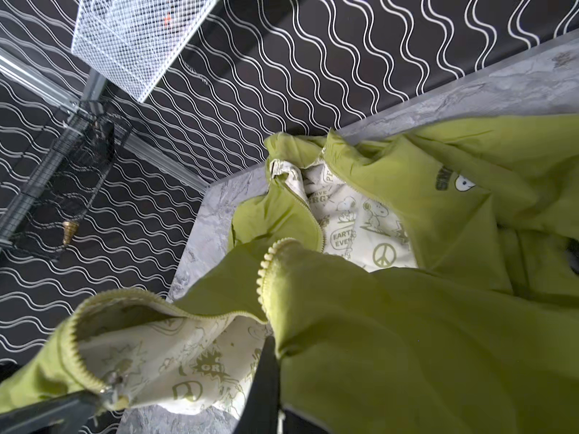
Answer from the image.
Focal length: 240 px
Q: Is the zipper slider at pixel (115, 385) in front of the point at (557, 146), as seen from the camera?
(A) No (B) Yes
A: B
Q: Where along the depth axis is the point at (12, 230), counting from the camera?
(A) 24 centimeters (B) 52 centimeters
A: B
Q: ok so the point at (252, 14) and the point at (125, 138), which one is further away from the camera in this shot
(A) the point at (125, 138) (B) the point at (252, 14)
A: A
Q: What is the distance between the camera and the point at (283, 60)?
(A) 24 centimeters (B) 7 centimeters (C) 44 centimeters (D) 13 centimeters
A: C
Q: What's the distance to the point at (393, 241) from the camera position?
(A) 104 centimeters (B) 70 centimeters (C) 32 centimeters (D) 48 centimeters
A: C
Q: Camera-to-point at (384, 116) range?
(A) 27 centimeters (B) 44 centimeters
A: B
